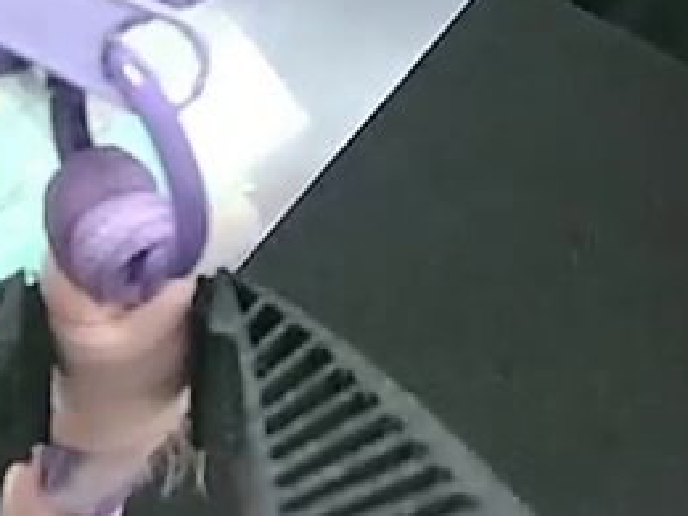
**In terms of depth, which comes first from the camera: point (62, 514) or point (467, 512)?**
point (467, 512)

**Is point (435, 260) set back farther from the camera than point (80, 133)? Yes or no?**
Yes

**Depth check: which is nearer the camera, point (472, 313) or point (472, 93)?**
point (472, 313)

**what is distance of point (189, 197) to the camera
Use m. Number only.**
0.124

